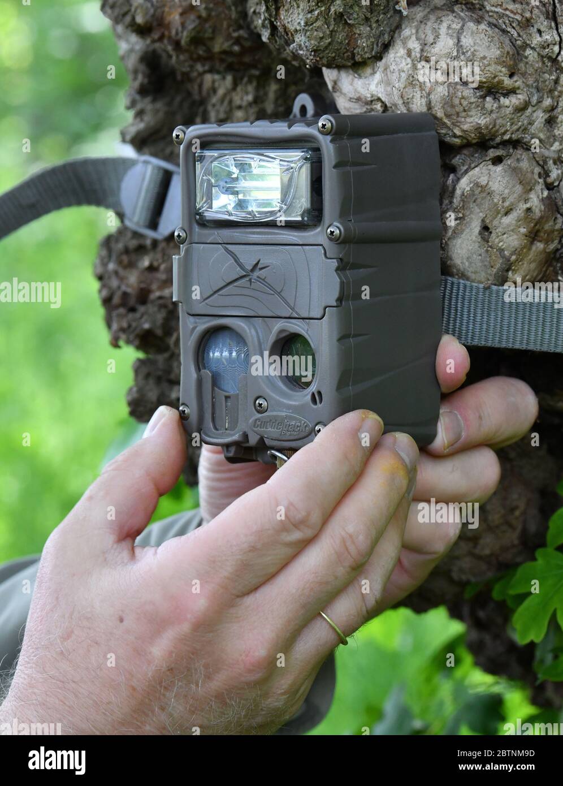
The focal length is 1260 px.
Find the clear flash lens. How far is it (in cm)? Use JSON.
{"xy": [258, 186], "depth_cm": 47.3}
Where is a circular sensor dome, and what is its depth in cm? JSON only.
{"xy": [225, 358], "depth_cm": 49.3}
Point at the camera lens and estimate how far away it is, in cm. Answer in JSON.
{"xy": [298, 361], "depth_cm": 47.5}
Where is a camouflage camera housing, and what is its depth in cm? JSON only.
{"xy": [317, 285], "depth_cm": 46.0}
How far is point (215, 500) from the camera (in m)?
0.622
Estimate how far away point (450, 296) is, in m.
0.509
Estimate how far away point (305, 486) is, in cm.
44.7
